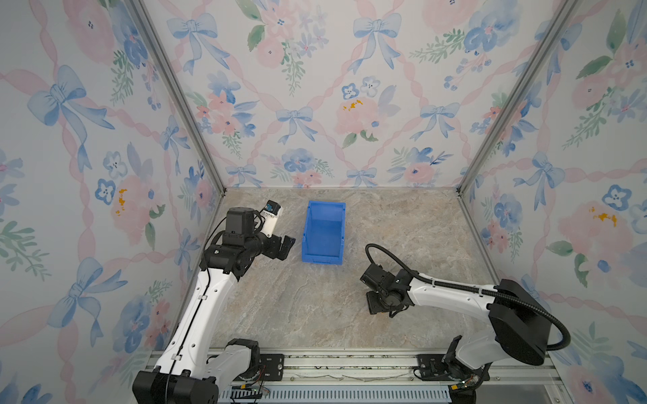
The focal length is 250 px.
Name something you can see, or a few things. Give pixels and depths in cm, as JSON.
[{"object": "blue plastic storage bin", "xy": [328, 219], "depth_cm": 110.8}]
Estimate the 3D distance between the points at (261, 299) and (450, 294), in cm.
62.5
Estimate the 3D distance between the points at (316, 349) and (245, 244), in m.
0.458
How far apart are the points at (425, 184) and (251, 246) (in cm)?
95.5
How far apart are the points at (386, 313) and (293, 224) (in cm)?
51.5
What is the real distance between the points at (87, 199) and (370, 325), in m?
0.831
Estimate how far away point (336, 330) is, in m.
0.825
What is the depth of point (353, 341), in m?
0.805
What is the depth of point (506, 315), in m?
0.435
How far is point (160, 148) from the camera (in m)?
0.826
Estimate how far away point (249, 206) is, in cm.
116.2
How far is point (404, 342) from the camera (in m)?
0.805
